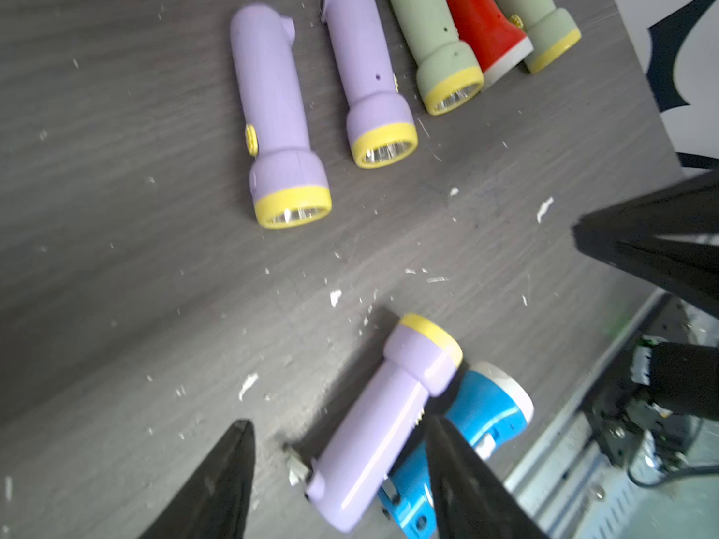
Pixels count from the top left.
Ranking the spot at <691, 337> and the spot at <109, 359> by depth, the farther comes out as the spot at <691, 337>.
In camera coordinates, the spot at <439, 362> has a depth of 0.204 metres.
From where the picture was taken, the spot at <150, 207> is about 0.176 metres away.
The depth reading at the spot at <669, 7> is 0.452 metres.
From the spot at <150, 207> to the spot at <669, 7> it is 0.671 metres.
